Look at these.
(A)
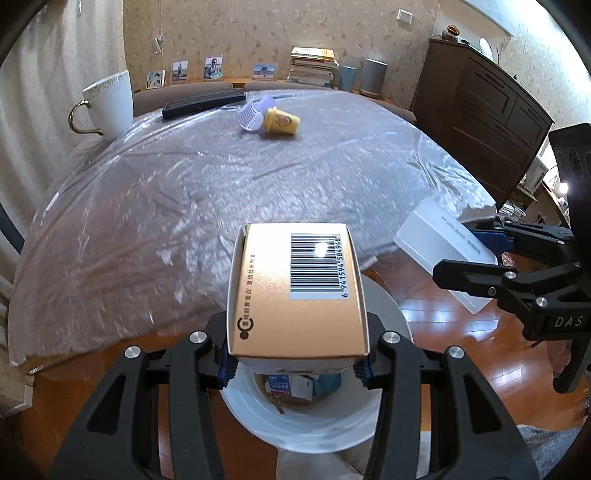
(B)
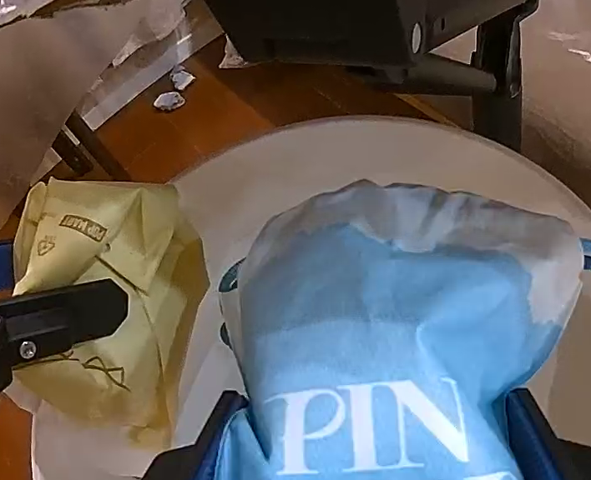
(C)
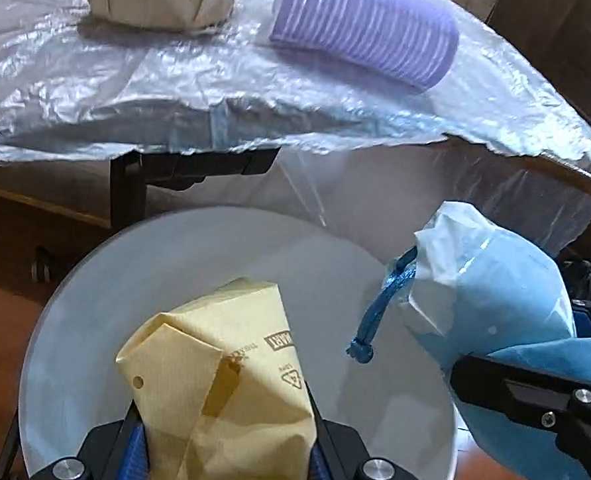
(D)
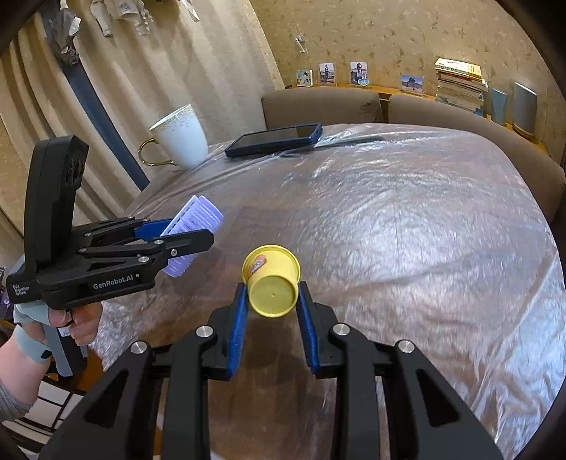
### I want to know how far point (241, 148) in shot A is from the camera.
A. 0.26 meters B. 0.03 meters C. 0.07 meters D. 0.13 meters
A

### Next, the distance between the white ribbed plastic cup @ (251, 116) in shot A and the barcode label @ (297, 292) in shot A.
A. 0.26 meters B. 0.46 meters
A

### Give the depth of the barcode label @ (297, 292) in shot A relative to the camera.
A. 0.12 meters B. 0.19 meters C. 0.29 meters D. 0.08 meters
D

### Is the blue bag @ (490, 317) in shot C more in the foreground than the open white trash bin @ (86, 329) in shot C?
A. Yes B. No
A

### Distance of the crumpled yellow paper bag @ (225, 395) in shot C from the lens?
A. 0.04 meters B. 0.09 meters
B

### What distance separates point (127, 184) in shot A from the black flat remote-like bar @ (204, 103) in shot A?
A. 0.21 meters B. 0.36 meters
A

